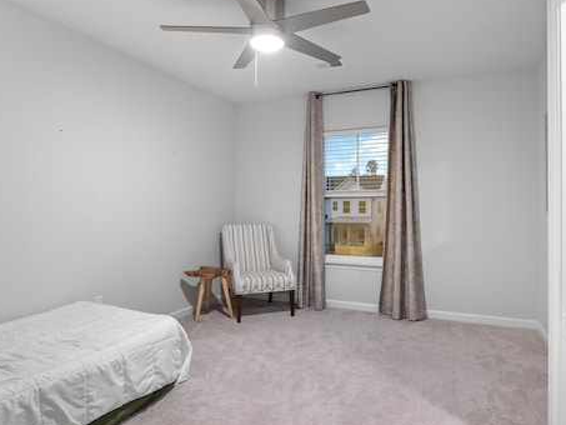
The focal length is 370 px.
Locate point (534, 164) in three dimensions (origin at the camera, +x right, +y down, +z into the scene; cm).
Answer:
(243, -46, 364)

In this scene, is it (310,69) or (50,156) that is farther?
(310,69)

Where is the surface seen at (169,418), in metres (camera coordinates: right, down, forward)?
(-0.64, 1.16, 2.05)

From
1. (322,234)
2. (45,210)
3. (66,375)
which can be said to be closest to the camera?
(66,375)

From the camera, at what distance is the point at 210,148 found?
4552 mm

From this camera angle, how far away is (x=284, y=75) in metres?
3.94

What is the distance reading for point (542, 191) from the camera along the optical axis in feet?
11.0

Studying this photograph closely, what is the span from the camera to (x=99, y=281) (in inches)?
124

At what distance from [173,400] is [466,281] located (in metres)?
3.10

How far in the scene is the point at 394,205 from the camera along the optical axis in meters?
4.03

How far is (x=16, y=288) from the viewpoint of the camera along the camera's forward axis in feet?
8.40

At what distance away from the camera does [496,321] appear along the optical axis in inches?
147

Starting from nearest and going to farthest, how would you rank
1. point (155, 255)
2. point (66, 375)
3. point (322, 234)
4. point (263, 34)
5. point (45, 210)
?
point (66, 375) < point (263, 34) < point (45, 210) < point (155, 255) < point (322, 234)

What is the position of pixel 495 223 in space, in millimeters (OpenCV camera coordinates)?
(2156, 112, 3791)

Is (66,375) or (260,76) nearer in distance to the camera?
(66,375)

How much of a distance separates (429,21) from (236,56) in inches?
63.8

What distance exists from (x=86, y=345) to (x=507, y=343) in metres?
3.29

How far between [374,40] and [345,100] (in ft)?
4.32

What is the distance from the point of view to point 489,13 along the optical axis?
2.70 metres

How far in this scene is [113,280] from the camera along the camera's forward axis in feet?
10.8

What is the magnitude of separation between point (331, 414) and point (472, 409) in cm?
83

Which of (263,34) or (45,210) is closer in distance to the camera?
(263,34)

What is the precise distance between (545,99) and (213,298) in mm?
3931
